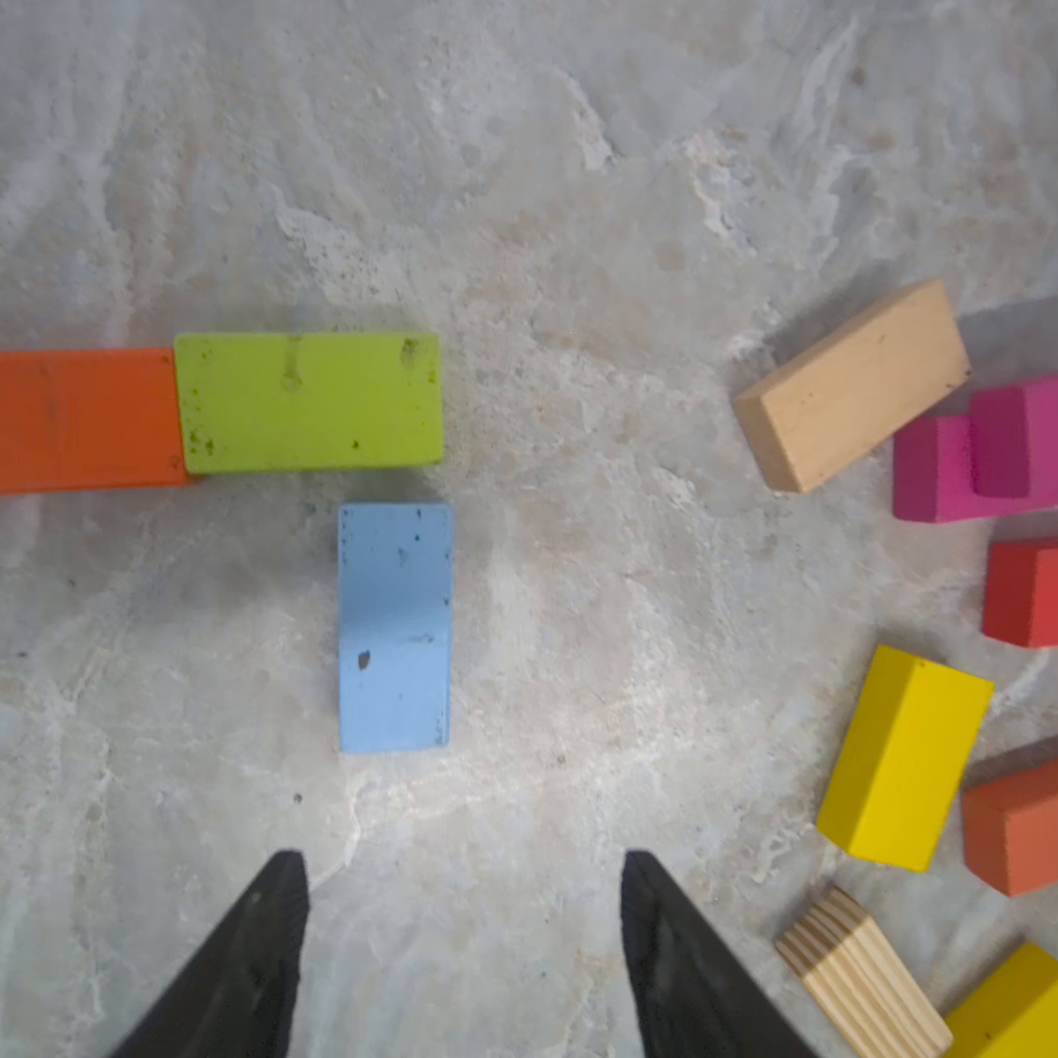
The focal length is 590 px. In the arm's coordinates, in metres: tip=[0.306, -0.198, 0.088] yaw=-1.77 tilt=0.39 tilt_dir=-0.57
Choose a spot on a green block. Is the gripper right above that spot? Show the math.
Green block: pixel (308, 403)
Where the gripper would land: (432, 720)
Offset right in the image ~ -0.029 m
Offset up in the image ~ 0.076 m
Image right, in the arm's axes = (cos(yaw), sin(yaw)) = (cos(-1.77), sin(-1.77)) = (-0.198, -0.980)
Image up, in the arm's axes = (-sin(yaw), cos(yaw)) = (0.980, -0.198)
Move = offset right * image right + offset up * image up = -0.029 * (-0.198, -0.980) + 0.076 * (0.980, -0.198) = (0.080, 0.013) m
New position = tip + move = (0.306, -0.198) + (0.080, 0.013) = (0.386, -0.185) m
Distance to move = sqrt(0.080**2 + 0.013**2) = 0.081 m
Lined up (within 0.02 m)? 0.081 >= 0.02, so no
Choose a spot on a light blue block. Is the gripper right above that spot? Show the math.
Light blue block: pixel (396, 628)
Where the gripper would land: (432, 720)
Offset right in the image ~ -0.009 m
Offset up in the image ~ 0.024 m
Image right, in the arm's axes = (cos(yaw), sin(yaw)) = (cos(-1.77), sin(-1.77)) = (-0.198, -0.980)
Image up, in the arm's axes = (-sin(yaw), cos(yaw)) = (0.980, -0.198)
Move = offset right * image right + offset up * image up = -0.009 * (-0.198, -0.980) + 0.024 * (0.980, -0.198) = (0.025, 0.004) m
New position = tip + move = (0.306, -0.198) + (0.025, 0.004) = (0.331, -0.194) m
Distance to move = sqrt(0.025**2 + 0.004**2) = 0.025 m
Lined up (within 0.02 m)? 0.025 >= 0.02, so no
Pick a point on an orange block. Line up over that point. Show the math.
Orange block: pixel (30, 420)
Where the gripper would land: (432, 720)
Offset right in the image ~ -0.089 m
Offset up in the image ~ 0.072 m
Image right, in the arm's axes = (cos(yaw), sin(yaw)) = (cos(-1.77), sin(-1.77)) = (-0.198, -0.980)
Image up, in the arm's axes = (-sin(yaw), cos(yaw)) = (0.980, -0.198)
Move = offset right * image right + offset up * image up = -0.089 * (-0.198, -0.980) + 0.072 * (0.980, -0.198) = (0.088, 0.073) m
New position = tip + move = (0.306, -0.198) + (0.088, 0.073) = (0.394, -0.125) m
Distance to move = sqrt(0.088**2 + 0.073**2) = 0.114 m
Lined up to begin with (within 0.02 m)? 0.114 >= 0.02, so no
